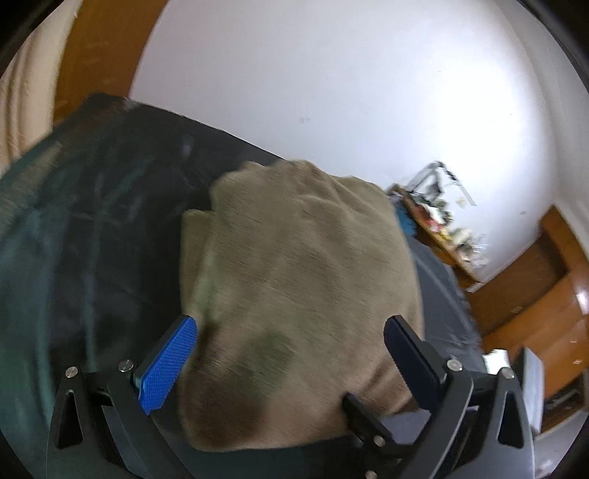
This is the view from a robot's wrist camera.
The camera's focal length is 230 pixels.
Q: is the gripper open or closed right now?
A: the gripper is open.
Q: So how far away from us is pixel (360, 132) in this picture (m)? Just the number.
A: 1.32
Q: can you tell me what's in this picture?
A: a crumpled brownish-green cloth lies on a dark surface between black gripper fingers, with a pale wall, some wooden furniture and a blurry pile of small items in the background.
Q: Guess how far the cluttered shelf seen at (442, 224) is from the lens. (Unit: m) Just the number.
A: 1.49
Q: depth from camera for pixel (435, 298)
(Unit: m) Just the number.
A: 0.50
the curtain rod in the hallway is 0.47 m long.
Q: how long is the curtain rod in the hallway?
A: 0.47 m
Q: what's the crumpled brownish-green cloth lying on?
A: a dark, flat surface
